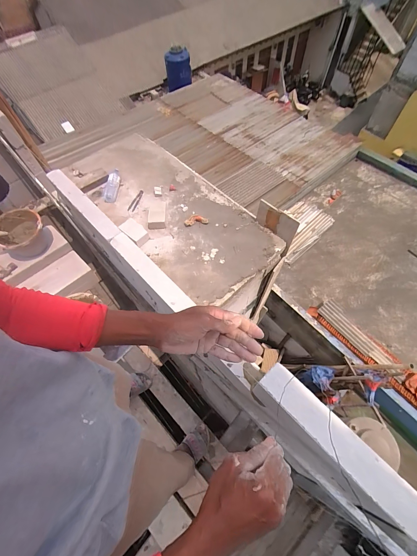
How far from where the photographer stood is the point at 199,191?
2.113 m

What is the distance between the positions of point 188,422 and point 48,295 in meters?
1.136

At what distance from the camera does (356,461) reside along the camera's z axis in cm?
55.3

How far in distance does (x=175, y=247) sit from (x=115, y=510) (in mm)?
1571

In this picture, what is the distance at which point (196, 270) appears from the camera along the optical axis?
1.759m

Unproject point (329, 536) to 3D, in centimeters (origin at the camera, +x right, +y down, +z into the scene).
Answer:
(49.8, 106.9, 107.8)

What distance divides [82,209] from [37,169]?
0.990m

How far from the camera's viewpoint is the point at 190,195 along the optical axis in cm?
209.0

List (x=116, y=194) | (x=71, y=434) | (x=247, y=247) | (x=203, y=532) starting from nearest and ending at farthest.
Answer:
(x=203, y=532) < (x=71, y=434) < (x=247, y=247) < (x=116, y=194)

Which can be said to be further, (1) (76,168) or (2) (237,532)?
(1) (76,168)

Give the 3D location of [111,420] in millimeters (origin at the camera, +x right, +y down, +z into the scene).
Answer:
(-155, 228, 418)

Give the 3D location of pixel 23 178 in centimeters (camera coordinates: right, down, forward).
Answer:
(-145.1, -77.9, 205.0)

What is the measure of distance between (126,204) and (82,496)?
2.002m

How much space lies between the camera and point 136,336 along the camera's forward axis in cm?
41.0

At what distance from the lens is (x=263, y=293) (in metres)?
2.304

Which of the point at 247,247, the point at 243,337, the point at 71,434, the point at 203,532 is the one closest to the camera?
the point at 203,532

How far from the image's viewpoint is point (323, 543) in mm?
1074

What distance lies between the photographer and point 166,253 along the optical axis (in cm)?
183.4

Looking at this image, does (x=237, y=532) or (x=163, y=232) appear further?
(x=163, y=232)

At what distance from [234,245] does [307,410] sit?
1.332m

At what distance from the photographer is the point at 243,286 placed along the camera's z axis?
5.621 feet

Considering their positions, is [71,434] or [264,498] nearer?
[264,498]

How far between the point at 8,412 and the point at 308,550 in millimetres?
1461
